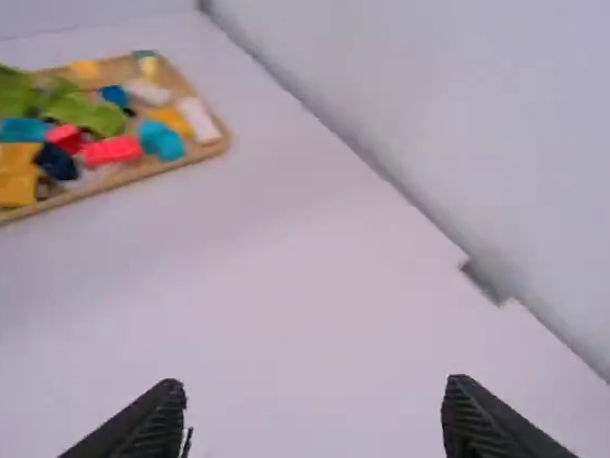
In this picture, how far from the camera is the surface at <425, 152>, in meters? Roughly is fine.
Looks like 0.56 meters.
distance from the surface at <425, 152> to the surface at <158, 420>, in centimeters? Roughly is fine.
Roughly 53 centimeters in a straight line.
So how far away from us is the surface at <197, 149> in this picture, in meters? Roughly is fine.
I'd say 0.58 meters.
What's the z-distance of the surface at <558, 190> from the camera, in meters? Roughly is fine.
Estimated at 0.43 meters.
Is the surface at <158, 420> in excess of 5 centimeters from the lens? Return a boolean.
True
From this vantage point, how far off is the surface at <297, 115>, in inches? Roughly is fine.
27 inches or so.
